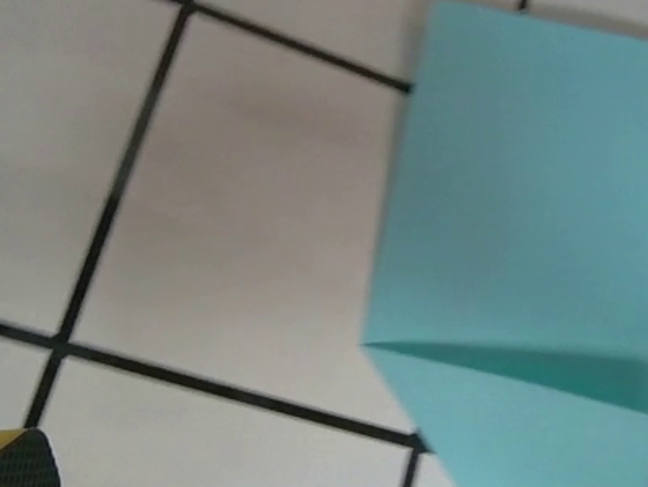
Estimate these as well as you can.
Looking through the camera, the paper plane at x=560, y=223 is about 20.1 centimeters away.
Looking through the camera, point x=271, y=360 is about 17.6 centimeters away.
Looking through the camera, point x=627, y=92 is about 21.3 centimeters away.
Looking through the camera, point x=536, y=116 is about 20.4 centimeters away.
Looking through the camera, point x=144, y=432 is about 16.7 centimeters away.
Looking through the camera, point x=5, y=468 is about 8.5 centimeters away.
